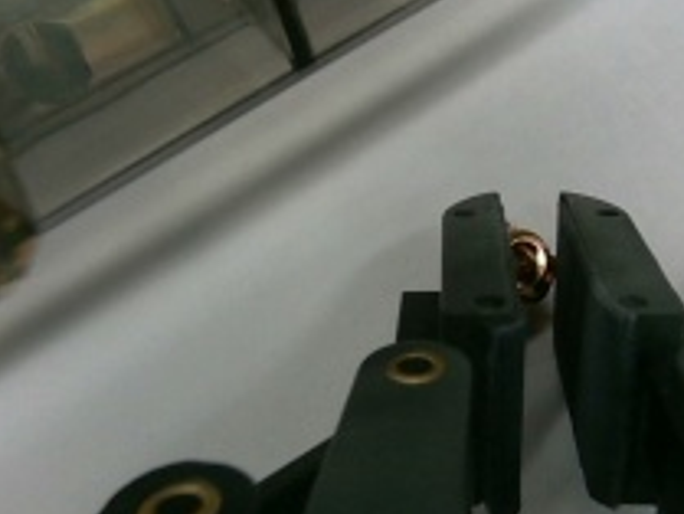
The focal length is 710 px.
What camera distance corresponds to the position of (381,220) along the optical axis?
125 mm

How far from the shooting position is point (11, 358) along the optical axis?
0.130m

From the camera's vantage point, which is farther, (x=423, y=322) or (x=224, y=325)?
(x=224, y=325)

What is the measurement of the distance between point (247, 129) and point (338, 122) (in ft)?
0.060

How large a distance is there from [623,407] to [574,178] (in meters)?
0.058

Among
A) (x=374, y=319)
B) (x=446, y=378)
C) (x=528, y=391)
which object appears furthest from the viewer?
(x=374, y=319)

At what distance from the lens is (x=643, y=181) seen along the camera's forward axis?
0.116m

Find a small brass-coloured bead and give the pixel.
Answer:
(528, 266)

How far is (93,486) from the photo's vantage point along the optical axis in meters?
0.116

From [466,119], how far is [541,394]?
0.201 feet

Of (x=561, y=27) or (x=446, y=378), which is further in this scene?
(x=561, y=27)

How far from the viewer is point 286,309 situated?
122 mm

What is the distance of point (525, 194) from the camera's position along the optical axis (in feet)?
0.396

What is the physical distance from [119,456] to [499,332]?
0.228ft

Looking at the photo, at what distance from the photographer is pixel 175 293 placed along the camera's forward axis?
0.421 feet

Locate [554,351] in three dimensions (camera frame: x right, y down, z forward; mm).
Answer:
(28, 13, 91)

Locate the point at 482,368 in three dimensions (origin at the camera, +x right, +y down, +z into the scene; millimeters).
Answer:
(15, 12, 74)

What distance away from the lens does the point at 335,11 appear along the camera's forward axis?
0.501ft
